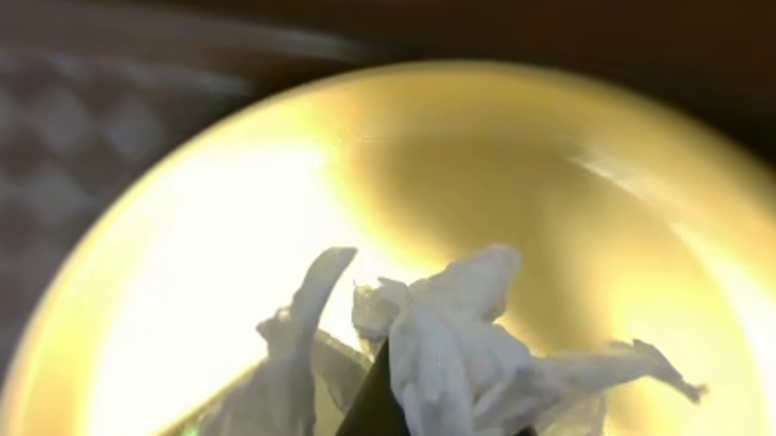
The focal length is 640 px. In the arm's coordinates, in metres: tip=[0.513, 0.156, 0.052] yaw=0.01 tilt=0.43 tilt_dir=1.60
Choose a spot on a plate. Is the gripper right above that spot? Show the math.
Plate: at (425, 160)
Going straight down, the gripper lands at: (425, 295)
Error right in the picture ≈ 0.000 m
Error up in the picture ≈ 0.033 m
Picture right, in the arm's axes = (cos(yaw), sin(yaw)) = (cos(0.01), sin(0.01)) = (1.000, 0.010)
Picture up, in the arm's axes = (-sin(yaw), cos(yaw)) = (-0.010, 1.000)
Move = error right × picture right + error up × picture up = 0.000 × (1.000, 0.010) + 0.033 × (-0.010, 1.000) = (0.000, 0.033) m
Goal = tip + move = (0.513, 0.156) + (0.000, 0.033) = (0.513, 0.189) m
Distance to move = √(0.000² + 0.033²) = 0.033 m
Lined up (within 0.02 m)? 0.033 ≥ 0.02, so no
